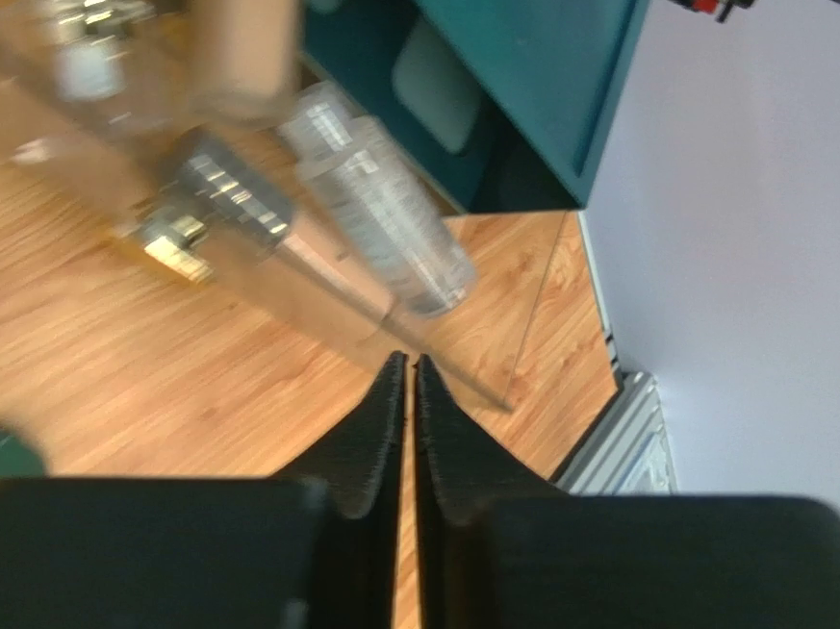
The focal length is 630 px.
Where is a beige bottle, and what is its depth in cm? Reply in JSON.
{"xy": [243, 10], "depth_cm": 23.0}
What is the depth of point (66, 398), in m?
0.29
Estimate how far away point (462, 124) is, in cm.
35.6
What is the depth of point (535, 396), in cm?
57.5
